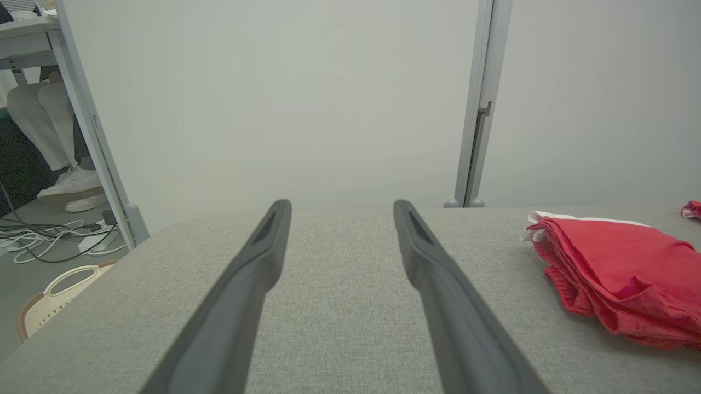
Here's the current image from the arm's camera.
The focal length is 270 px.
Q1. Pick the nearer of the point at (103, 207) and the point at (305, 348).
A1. The point at (305, 348)

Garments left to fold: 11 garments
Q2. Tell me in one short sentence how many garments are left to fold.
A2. There are 11 garments left to fold.

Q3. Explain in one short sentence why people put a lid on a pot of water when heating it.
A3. A lid traps heat, so the water boils faster.

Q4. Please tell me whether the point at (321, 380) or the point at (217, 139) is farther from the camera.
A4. The point at (217, 139)

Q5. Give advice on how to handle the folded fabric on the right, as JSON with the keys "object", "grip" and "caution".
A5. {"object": "folded red fabric", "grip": "pinch several layers together at a folded edge", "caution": "lift slowly so the stack doesn't unfold"}

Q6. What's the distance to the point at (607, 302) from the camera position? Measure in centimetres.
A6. About 20.1 centimeters

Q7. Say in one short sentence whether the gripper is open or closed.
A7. The gripper is open.

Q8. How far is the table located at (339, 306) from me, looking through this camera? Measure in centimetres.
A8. About 26.9 centimeters

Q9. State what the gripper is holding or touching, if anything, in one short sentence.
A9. The gripper isn't holding anything.

